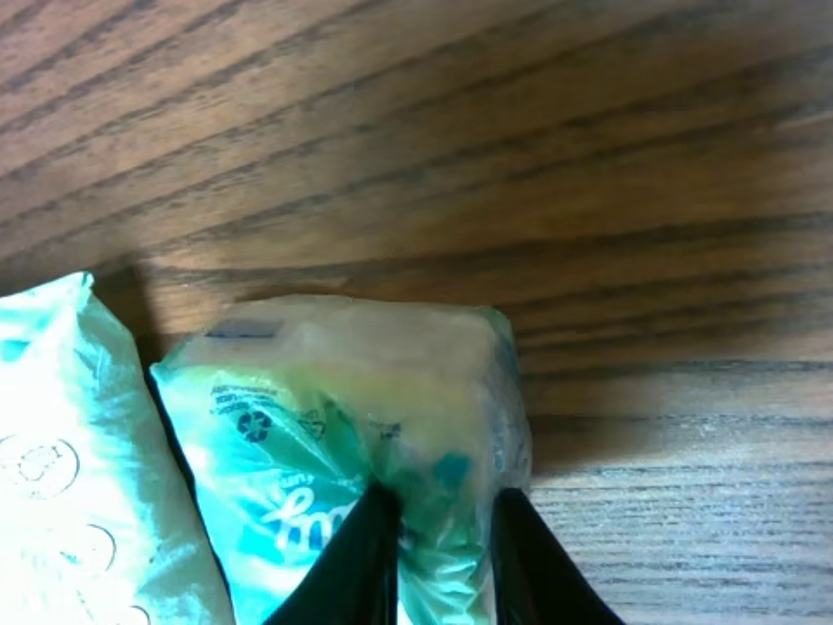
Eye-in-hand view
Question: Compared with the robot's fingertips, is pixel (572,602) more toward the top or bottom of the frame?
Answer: bottom

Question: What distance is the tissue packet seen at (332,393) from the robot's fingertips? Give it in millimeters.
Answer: 32 mm

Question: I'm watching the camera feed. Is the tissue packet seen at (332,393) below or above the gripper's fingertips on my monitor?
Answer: above

